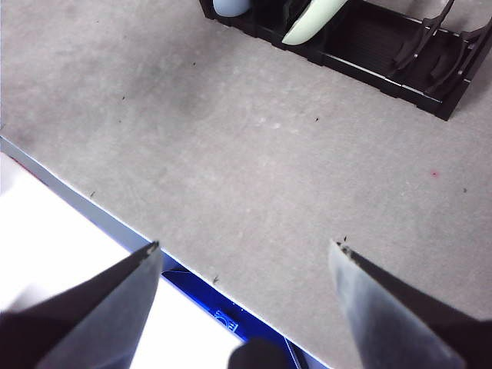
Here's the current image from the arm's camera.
To reach the rack at (385, 46), the hand has to go right.
In the pointing direction, the distance still to close between the jaws and the rack at (385, 46) is 401 mm.
